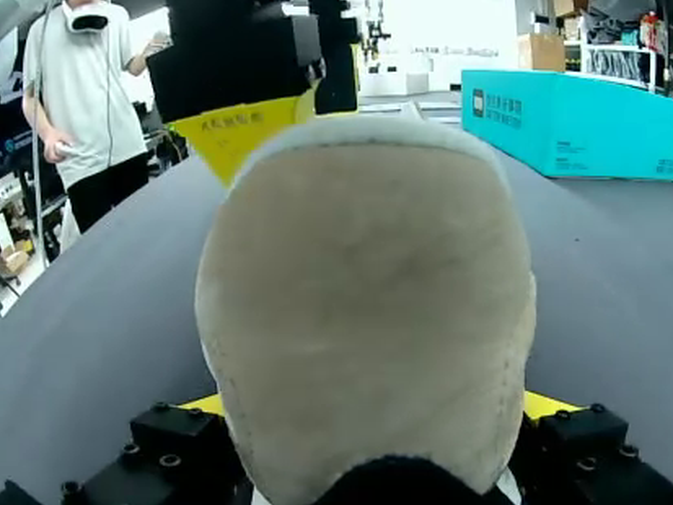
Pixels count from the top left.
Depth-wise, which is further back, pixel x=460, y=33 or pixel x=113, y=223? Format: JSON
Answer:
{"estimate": "pixel x=460, y=33"}
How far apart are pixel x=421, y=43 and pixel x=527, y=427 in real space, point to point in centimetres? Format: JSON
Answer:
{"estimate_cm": 440.8}
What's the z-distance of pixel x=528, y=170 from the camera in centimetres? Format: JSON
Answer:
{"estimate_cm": 40.2}
